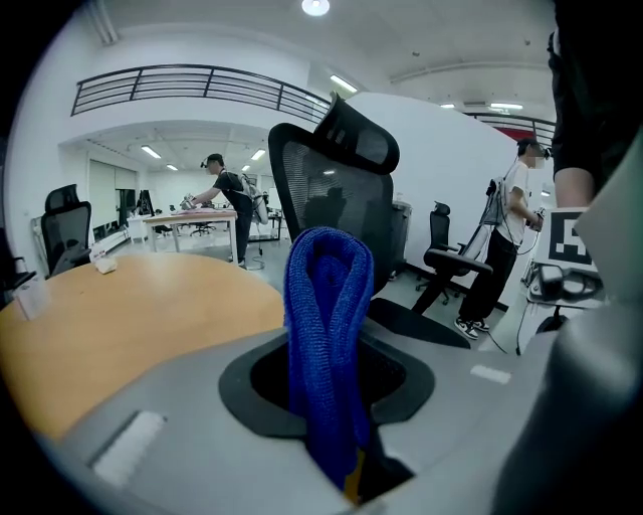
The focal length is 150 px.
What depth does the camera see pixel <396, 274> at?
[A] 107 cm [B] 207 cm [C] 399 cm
[B] 207 cm
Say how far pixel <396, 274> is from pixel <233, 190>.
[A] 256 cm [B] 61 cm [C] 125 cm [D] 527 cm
[A] 256 cm
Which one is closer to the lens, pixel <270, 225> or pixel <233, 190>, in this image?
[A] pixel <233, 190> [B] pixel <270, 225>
[A] pixel <233, 190>
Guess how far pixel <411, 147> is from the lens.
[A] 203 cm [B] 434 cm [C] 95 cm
[A] 203 cm
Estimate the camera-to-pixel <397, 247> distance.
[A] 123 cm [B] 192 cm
[B] 192 cm
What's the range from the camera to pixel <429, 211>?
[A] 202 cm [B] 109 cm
[A] 202 cm
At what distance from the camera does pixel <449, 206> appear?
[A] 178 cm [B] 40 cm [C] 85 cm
[A] 178 cm
